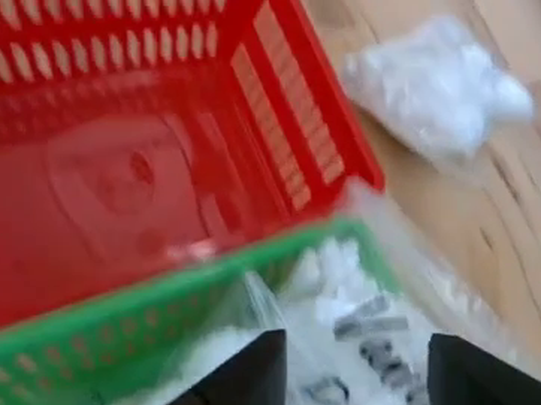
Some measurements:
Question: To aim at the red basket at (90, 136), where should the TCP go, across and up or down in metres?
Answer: left: 0.101, up: 0.035

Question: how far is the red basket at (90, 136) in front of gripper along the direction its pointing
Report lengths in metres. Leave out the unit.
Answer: 0.107

